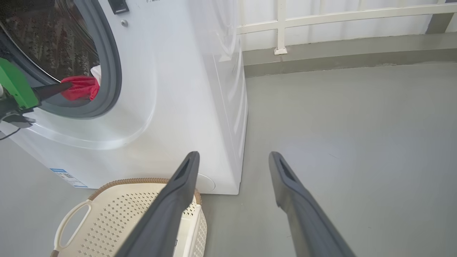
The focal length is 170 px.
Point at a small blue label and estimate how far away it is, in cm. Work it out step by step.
Location: (67, 177)
Edge pixels: (55, 168), (82, 188)
Size in pixels = √((82 - 55)² + (188 - 168)²) = 34 px
Real size ≈ 10.0 cm
Distance = focal length × real size / size in pixels = 170 × 10.0 / 34 = 50.0 cm
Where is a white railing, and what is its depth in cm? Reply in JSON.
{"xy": [281, 24], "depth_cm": 82.6}
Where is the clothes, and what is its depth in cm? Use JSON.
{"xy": [80, 87], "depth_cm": 34.4}
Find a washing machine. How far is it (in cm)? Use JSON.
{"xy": [171, 89], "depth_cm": 25.2}
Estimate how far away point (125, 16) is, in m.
0.209
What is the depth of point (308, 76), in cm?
90.0
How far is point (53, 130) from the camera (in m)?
0.384
